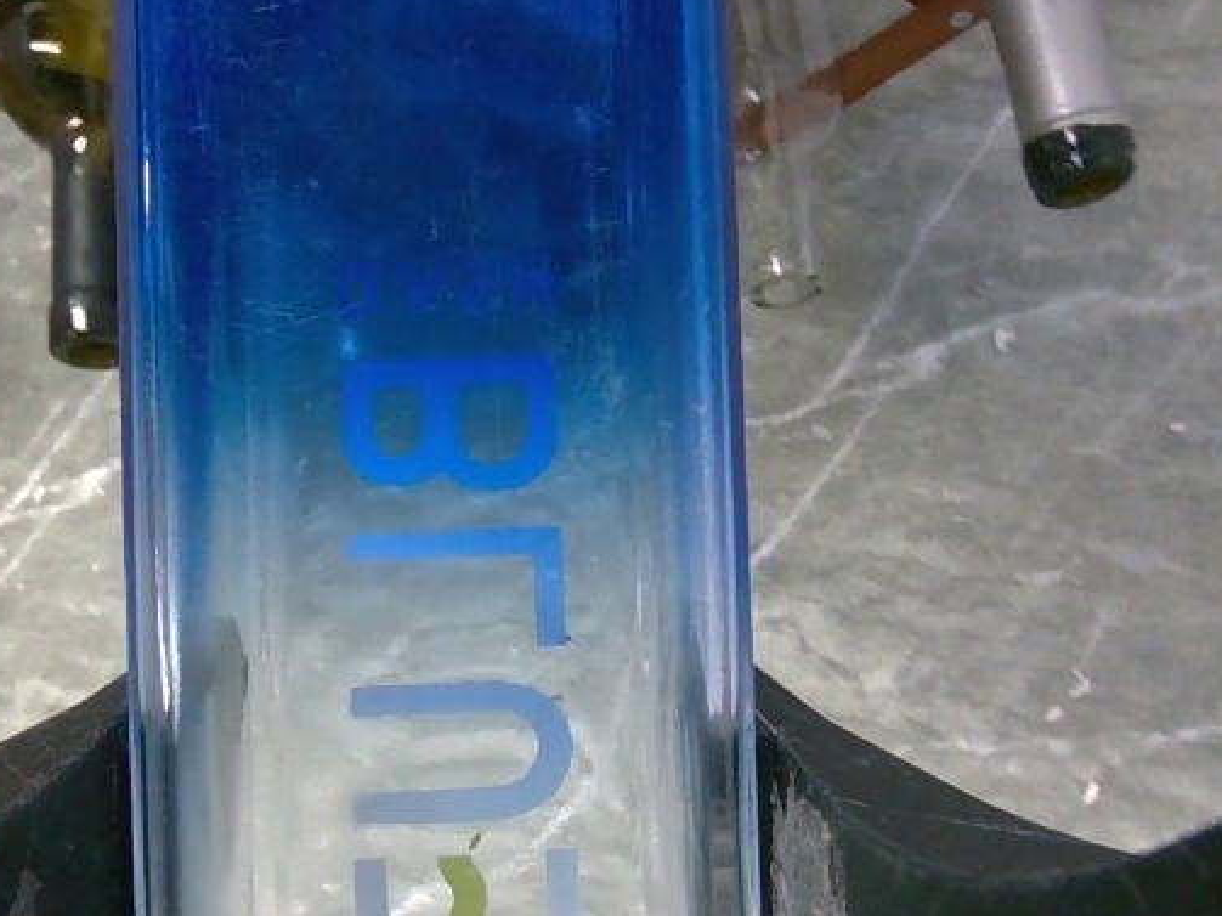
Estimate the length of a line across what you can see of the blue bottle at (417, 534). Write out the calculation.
True size ≈ 5.8 cm
Edges: (131, 542), (745, 526)
Size in the image = sqrt((745 - 131)^2 + (542 - 526)^2) = 614 px
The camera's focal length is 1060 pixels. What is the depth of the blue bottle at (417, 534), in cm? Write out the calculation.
Distance = focal length * true size / size in the image = 1060 * 5.8 / 614 = 10.0 cm
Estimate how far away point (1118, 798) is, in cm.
40.2
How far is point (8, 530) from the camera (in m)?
0.500
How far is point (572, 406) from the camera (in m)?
0.099
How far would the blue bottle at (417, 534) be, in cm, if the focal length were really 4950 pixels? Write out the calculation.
Distance = focal length * true size / size in the image = 4950 * 5.8 / 614 = 46.8 cm
